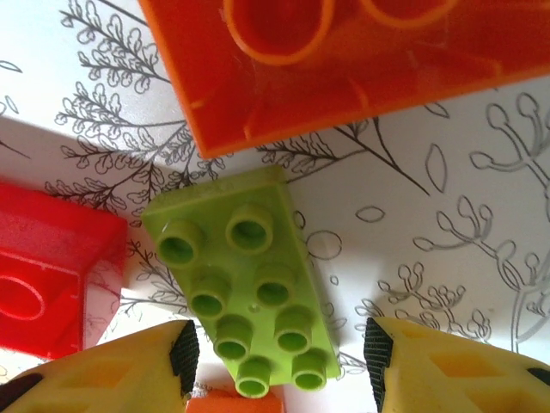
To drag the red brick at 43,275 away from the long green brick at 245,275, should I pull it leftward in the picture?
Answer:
yes
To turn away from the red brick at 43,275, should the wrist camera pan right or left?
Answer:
right
